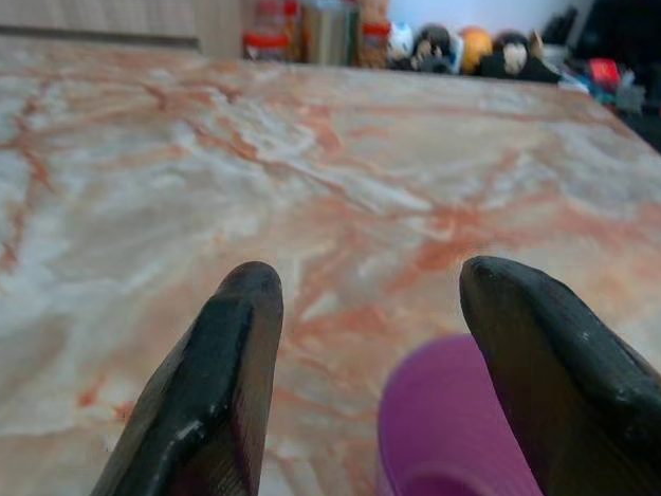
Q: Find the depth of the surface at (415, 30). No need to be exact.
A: 122 cm
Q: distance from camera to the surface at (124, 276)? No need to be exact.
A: 26 cm
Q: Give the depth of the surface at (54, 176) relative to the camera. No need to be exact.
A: 36 cm
